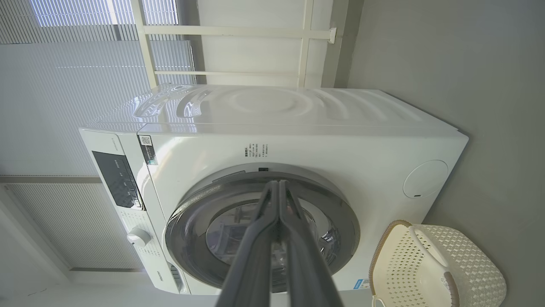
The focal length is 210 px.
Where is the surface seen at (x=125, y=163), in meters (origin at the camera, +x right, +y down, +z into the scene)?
(-0.300, 0.022, 0.420)

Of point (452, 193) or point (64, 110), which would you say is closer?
point (452, 193)

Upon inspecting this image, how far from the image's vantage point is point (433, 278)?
516 millimetres

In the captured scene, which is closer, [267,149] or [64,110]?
[267,149]

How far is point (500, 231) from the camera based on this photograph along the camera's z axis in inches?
14.24

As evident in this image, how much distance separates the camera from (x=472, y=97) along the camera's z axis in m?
0.42

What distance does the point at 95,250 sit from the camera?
1.54 meters

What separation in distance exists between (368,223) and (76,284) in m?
2.17

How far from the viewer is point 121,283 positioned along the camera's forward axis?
1.52m

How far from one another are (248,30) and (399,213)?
3.106ft

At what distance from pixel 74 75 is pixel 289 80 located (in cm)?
111.3

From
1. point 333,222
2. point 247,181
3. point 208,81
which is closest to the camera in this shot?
point 247,181

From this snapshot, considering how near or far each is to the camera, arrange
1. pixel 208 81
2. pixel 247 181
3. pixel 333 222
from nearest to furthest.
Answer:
pixel 247 181 < pixel 333 222 < pixel 208 81

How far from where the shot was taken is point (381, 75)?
754 millimetres

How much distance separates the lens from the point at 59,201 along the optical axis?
1341 mm

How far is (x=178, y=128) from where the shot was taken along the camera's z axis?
39.7 cm

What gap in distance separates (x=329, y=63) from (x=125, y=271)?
210.7 cm

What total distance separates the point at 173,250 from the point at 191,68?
899 millimetres

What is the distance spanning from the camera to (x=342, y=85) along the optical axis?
1.00m

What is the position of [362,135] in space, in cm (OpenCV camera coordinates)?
(17.4, -3.2, 39.6)

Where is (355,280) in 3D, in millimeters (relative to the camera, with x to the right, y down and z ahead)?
(265, 407, 652)

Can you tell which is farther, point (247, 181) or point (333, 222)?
point (333, 222)

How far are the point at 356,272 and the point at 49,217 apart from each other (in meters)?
1.99
